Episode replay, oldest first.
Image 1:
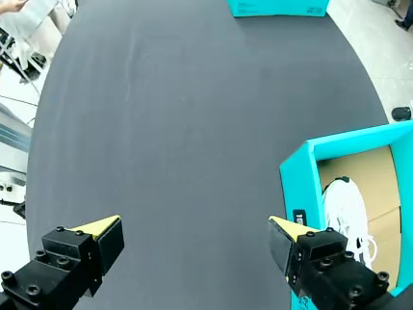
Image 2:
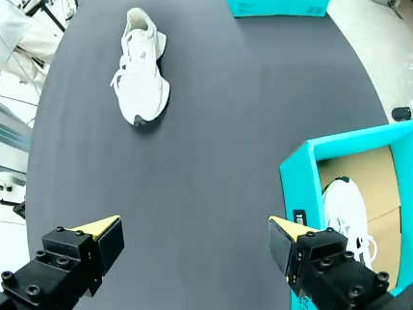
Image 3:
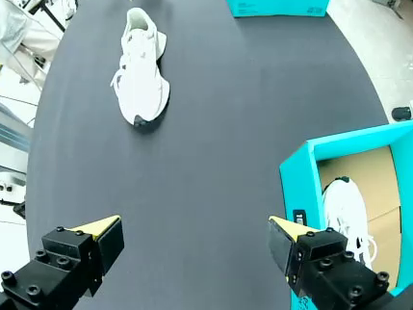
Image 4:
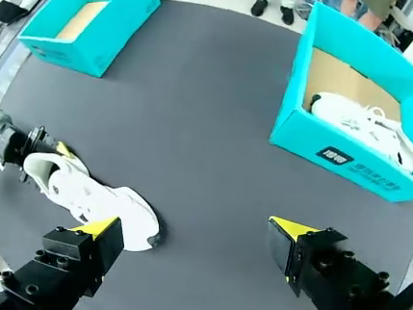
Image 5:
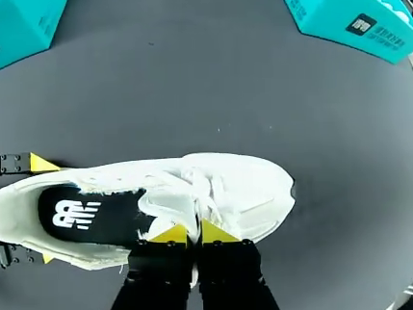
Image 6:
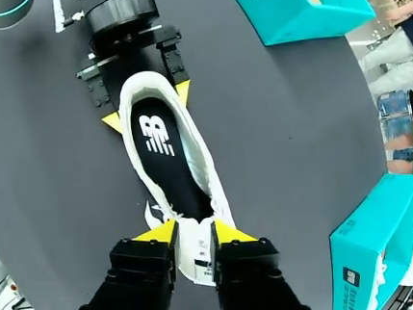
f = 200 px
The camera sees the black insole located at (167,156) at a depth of 249 mm.
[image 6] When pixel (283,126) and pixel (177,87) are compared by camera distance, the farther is pixel (283,126).
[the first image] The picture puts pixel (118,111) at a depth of 424 mm.
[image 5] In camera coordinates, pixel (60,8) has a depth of 214 mm.
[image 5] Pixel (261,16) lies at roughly 267 mm from the camera.
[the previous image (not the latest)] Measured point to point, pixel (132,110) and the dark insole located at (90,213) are 126 mm apart.
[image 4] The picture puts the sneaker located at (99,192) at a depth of 289 mm.
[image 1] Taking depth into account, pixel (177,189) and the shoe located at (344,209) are 292 mm apart.
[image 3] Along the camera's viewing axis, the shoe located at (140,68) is 349 mm out.
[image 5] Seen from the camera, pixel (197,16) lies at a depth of 251 mm.
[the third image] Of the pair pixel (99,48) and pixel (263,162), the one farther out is pixel (99,48).
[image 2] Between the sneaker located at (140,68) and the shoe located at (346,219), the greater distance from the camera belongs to the sneaker.
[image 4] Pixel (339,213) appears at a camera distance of 333 mm.
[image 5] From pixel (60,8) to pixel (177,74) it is 270 mm.
